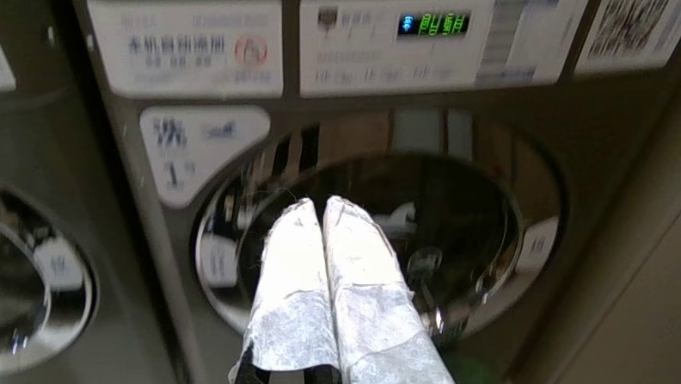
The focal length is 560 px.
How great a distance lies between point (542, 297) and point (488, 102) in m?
0.466

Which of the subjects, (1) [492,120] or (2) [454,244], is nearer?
(1) [492,120]

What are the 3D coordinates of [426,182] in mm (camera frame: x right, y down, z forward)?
(110, -11, 749)

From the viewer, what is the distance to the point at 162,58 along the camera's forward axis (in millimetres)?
567

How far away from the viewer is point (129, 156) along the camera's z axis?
0.672 meters

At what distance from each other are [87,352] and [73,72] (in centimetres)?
55.9

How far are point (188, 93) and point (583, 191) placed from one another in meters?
0.541

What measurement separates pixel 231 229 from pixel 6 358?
1.704 ft

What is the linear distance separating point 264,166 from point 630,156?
469 millimetres

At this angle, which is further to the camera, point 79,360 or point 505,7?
point 79,360

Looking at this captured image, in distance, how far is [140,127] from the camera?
2.049 ft

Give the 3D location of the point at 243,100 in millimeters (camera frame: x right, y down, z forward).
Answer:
(-106, -99, 608)

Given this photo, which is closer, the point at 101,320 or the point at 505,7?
the point at 505,7

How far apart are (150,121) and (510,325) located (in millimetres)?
721

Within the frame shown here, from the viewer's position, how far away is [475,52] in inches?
23.57

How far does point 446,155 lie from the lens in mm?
710

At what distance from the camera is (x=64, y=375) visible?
980mm

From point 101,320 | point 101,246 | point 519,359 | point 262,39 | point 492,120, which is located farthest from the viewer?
point 519,359

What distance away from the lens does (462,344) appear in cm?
100.6

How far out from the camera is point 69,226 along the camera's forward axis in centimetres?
74.3

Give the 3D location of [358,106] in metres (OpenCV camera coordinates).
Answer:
(0.018, -0.093, 0.629)

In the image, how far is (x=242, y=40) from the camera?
55.9 centimetres

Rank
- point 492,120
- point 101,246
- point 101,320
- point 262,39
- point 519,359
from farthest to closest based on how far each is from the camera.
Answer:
point 519,359
point 101,320
point 101,246
point 492,120
point 262,39
